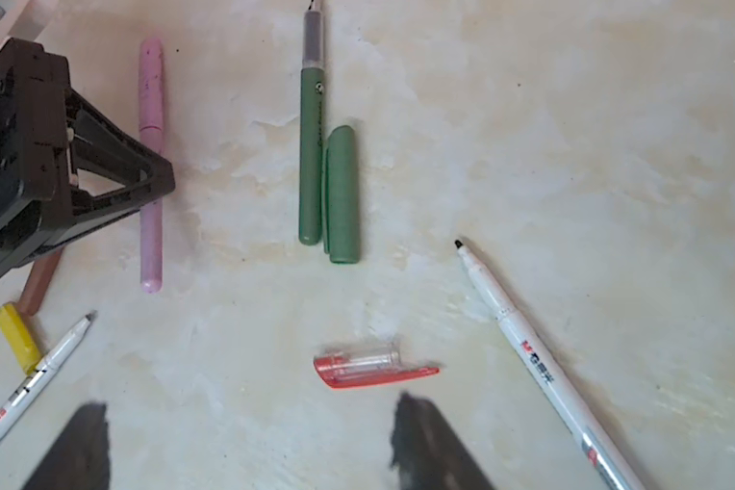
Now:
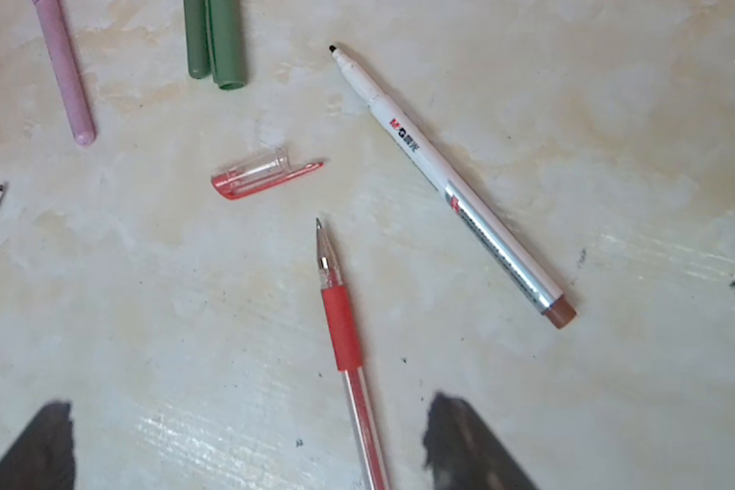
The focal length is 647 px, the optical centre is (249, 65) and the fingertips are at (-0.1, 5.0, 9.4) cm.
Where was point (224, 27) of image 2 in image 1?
[341, 197]
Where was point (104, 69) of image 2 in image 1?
[208, 213]
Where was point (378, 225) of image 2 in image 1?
[498, 455]
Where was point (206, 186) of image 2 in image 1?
[306, 365]
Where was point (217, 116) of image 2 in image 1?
[324, 290]
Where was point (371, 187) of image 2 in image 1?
[492, 409]
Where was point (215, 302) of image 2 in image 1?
out of view
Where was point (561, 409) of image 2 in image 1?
out of view
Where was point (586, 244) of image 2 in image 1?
out of view
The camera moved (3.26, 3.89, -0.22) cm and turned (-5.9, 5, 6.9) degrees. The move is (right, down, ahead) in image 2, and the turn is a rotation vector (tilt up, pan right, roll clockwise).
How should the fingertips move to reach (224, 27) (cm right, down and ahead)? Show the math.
In image 1: (341, 197)
Lens distortion: small, but non-square pixels can throw off triangulation
Depth ≈ 30.0 cm
Right of the camera = (x − centre x) × depth / focal length = (224 − 249) × 30.0 / 647 = -1.2 cm
Down from the camera = (y − centre y) × depth / focal length = (27 − 65) × 30.0 / 647 = -1.8 cm
Offset = (right, down, depth) − fingertips = (-1.2, -1.8, 30.0) − (-0.1, 5.0, 9.4) = (-1.1, -6.8, 20.6) cm
Between the fingers? no
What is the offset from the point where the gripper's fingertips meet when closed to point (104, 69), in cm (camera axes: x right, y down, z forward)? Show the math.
In image 1: (208, 213)
Lens distortion: small, but non-square pixels can throw off triangulation
Depth ≈ 33.7 cm
Right of the camera = (x − centre x) × depth / focal length = (104 − 249) × 33.7 / 647 = -7.6 cm
Down from the camera = (y − centre y) × depth / focal length = (69 − 65) × 33.7 / 647 = 0.2 cm
Offset = (right, down, depth) − fingertips = (-7.6, 0.2, 33.7) − (-0.1, 5.0, 9.4) = (-7.5, -4.8, 24.3) cm
Between the fingers? no
